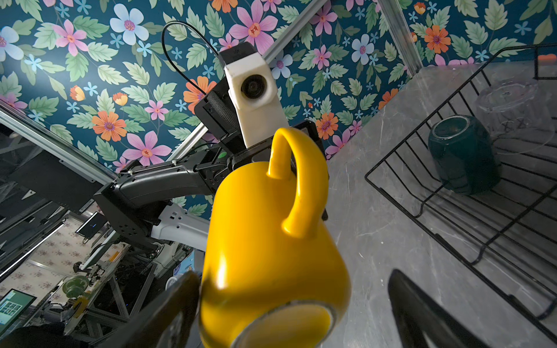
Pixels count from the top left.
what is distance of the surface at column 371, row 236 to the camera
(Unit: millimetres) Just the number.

437

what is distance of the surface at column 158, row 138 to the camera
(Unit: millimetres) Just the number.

659

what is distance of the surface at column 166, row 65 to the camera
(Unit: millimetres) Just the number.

587

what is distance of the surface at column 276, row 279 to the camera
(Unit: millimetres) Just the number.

79

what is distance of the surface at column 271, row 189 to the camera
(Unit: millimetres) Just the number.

114

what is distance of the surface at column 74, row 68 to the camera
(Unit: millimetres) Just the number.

550

